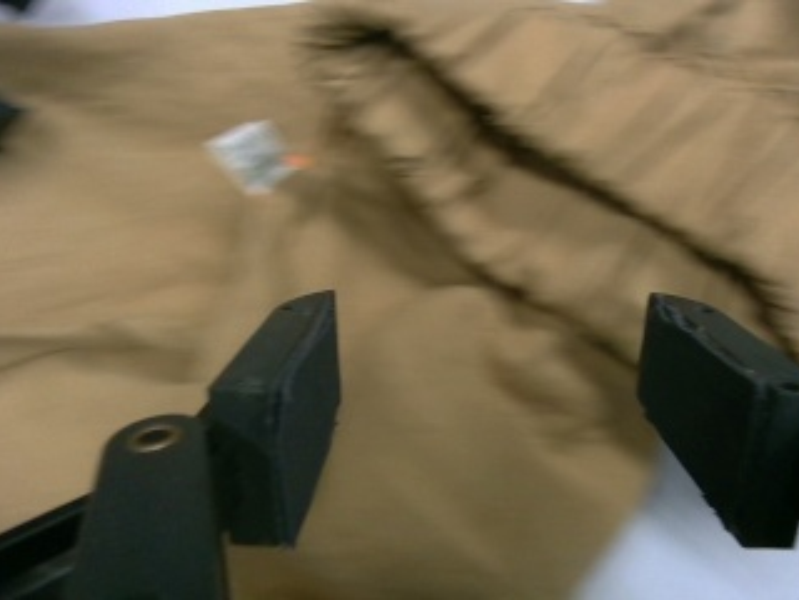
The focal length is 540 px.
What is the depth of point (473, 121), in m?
0.177
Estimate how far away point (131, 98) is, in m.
0.180
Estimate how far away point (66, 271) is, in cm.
15.1
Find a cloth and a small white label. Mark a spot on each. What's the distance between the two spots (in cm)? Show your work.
Cloth: at (103, 288), depth ≈ 14.7 cm
Small white label: at (250, 156), depth ≈ 17.8 cm
Gap in the image plane ≈ 5.3 cm
Depth gap = 17.8 - 14.7 = 3.1 cm
Total distance = sqrt(gap in the image plane^2 + depth gap^2) = sqrt(5.3^2 + 3.1^2) = 6.1 cm
